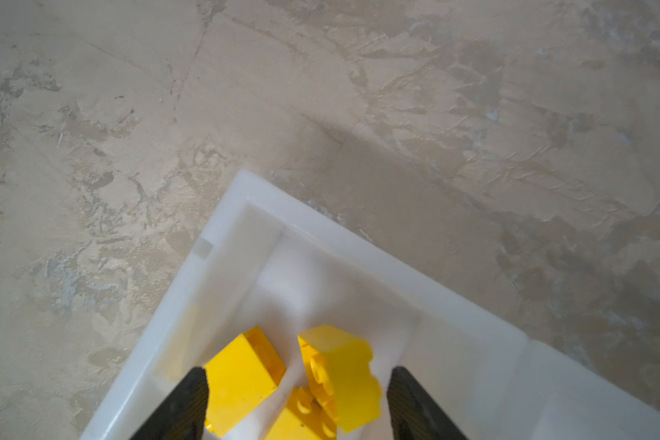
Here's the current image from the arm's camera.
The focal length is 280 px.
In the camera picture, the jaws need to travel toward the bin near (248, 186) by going up.
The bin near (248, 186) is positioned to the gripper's left.
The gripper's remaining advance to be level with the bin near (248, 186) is 5.0 cm.
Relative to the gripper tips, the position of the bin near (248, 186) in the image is higher.
